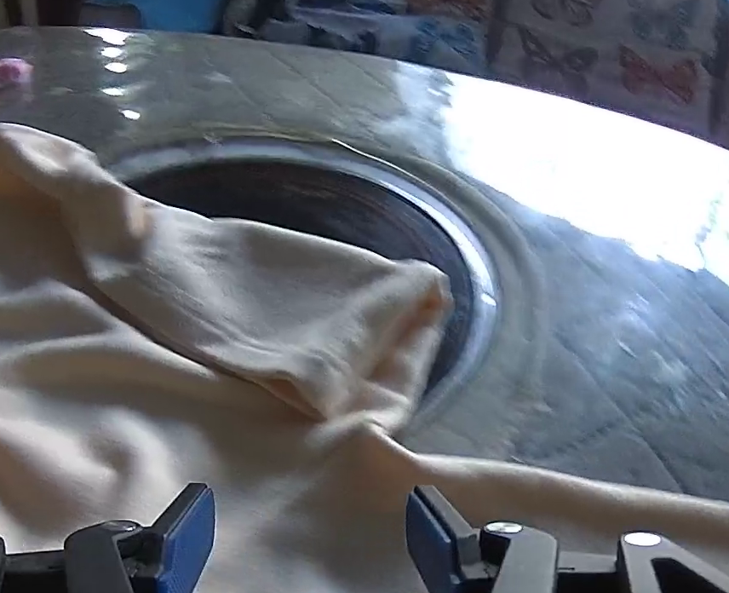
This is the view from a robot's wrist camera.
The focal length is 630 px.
Question: Locate a large round table with one point. If it isn't there, say "n/a".
Answer: <693, 302>

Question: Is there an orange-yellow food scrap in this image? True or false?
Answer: false

